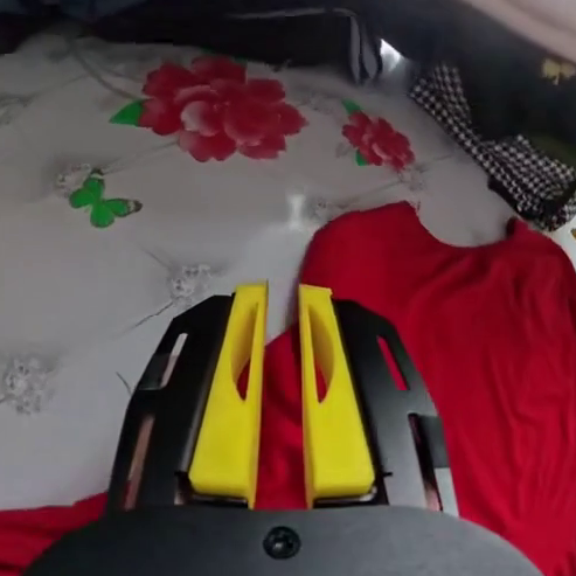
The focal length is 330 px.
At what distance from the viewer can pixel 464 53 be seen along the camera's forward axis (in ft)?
0.950

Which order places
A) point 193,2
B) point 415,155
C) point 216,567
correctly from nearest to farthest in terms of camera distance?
1. point 216,567
2. point 193,2
3. point 415,155

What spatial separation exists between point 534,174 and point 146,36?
1.694ft

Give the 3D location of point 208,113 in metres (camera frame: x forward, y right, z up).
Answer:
(0.278, -0.075, 0.163)

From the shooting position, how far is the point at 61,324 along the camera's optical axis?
0.187m

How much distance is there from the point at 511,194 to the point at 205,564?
0.510 metres

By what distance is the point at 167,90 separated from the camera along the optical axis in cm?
27.4

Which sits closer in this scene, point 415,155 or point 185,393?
point 185,393

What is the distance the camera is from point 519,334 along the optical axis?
11.73 inches

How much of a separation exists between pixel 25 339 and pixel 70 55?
11.83 inches

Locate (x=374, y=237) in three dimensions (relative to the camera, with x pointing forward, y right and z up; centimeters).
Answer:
(27.5, 7.4, 4.3)

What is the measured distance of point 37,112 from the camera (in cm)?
22.4

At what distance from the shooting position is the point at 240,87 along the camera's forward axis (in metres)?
0.302

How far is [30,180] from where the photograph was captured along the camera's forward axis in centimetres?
20.7

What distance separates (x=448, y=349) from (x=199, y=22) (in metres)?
0.407

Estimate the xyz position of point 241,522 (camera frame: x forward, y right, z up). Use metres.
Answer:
(0.048, -0.008, -0.041)

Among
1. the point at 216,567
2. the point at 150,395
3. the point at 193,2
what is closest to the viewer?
the point at 216,567

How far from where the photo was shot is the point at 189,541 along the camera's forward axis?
45mm

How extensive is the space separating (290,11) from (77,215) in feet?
0.968

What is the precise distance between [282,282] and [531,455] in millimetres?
306

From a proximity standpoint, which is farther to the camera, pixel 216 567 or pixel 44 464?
pixel 44 464

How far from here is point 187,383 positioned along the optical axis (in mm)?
81
